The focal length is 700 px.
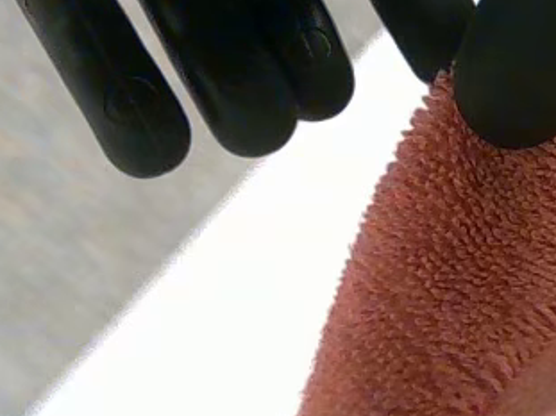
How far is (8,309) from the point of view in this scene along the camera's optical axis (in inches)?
26.22

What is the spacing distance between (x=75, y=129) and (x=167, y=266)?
162mm

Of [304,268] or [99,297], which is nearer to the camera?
[304,268]

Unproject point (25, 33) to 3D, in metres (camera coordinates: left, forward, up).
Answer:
(0.218, 0.617, 0.153)

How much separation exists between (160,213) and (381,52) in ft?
0.924

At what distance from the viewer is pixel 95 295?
2.289 feet

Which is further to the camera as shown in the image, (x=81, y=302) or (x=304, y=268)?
(x=81, y=302)

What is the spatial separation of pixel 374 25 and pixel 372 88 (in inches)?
4.58

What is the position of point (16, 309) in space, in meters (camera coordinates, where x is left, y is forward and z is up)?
(0.238, 0.669, -0.092)

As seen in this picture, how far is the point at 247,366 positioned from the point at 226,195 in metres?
0.251

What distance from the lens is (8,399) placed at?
0.684m

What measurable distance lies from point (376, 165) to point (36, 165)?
0.305m

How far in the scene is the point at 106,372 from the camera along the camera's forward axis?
0.651 m

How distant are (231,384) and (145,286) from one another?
229 mm

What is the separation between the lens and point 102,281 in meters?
0.697

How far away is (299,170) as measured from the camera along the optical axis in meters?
0.666

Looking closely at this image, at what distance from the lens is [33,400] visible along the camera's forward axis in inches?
27.34

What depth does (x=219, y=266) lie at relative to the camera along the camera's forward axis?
642 mm

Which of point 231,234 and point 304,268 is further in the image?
point 231,234

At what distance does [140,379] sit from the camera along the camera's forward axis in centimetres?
60.2

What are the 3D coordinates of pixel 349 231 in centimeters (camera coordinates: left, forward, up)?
(-5.6, 54.3, -1.8)
